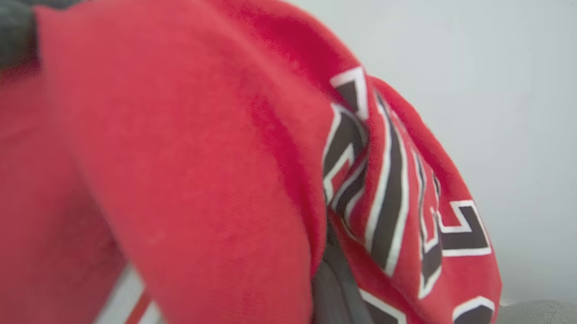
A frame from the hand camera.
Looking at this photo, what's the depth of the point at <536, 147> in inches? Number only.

17.3

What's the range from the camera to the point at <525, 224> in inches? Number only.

19.2

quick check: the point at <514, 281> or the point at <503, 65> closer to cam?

point at <503, 65>

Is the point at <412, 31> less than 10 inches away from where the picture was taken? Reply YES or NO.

NO.

